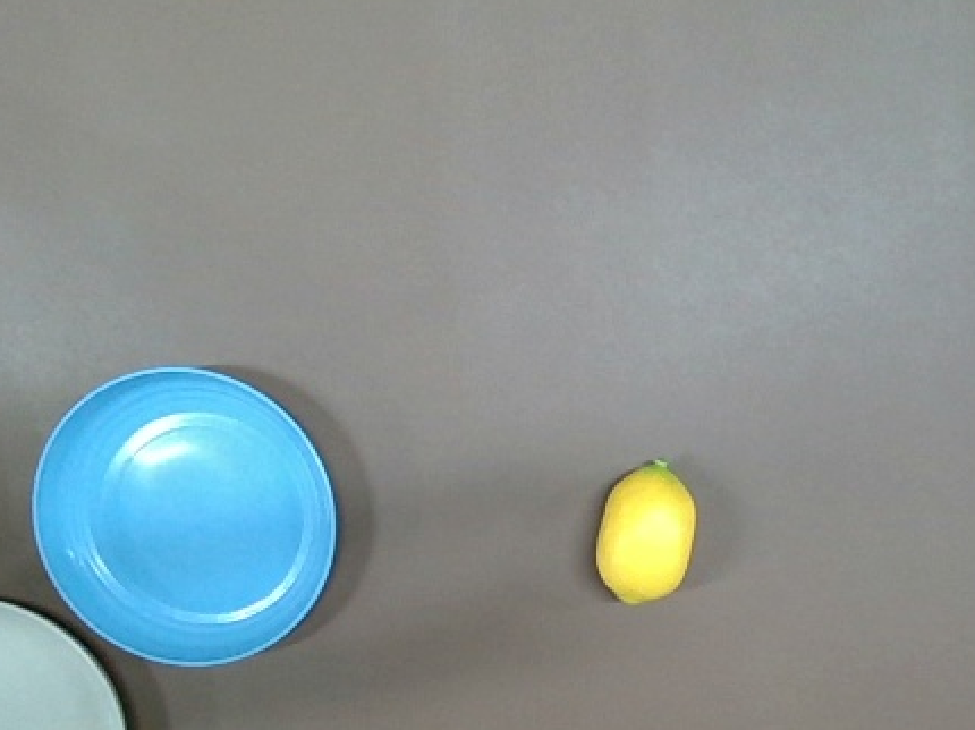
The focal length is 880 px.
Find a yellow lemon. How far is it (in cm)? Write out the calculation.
Pixel: (647, 522)
Endpoints: (635, 601), (658, 460)
Size in the image = sqrt((658 - 635)^2 + (601 - 460)^2) = 143 px
Actual size ≈ 8.9 cm
Distance from the camera = focal length * actual size / size in the image = 880 * 8.9 / 143 = 54.8 cm
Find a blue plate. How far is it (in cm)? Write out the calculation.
Pixel: (184, 515)
Endpoints: (35, 516), (334, 516)
Size in the image = 334 - 35 = 299 px
Actual size ≈ 19.3 cm
Distance from the camera = focal length * actual size / size in the image = 880 * 19.3 / 299 = 56.8 cm
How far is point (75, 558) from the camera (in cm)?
57.5
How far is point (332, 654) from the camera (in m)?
0.608
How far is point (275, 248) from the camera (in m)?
0.567
